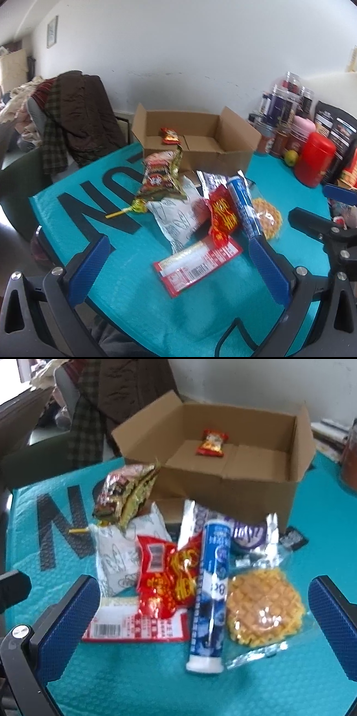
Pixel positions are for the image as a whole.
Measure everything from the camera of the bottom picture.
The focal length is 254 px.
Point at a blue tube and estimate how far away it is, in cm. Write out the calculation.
Pixel: (212, 591)
Opposite edges: (195, 596), (226, 598)
Span in pixels = √((226 − 195)² + (598 − 596)²) = 31 px
Actual span ≈ 2.8 cm
Distance = focal length × actual span ÷ span in pixels = 254 × 2.8 ÷ 31 = 22.9 cm
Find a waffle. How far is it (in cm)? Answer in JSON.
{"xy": [265, 606], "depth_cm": 22.7}
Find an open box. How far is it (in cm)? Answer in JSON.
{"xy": [230, 468], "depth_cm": 45.4}
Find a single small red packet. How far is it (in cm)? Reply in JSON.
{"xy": [212, 442], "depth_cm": 48.5}
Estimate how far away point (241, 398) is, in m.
0.858
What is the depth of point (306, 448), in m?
0.300
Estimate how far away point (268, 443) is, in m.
0.499
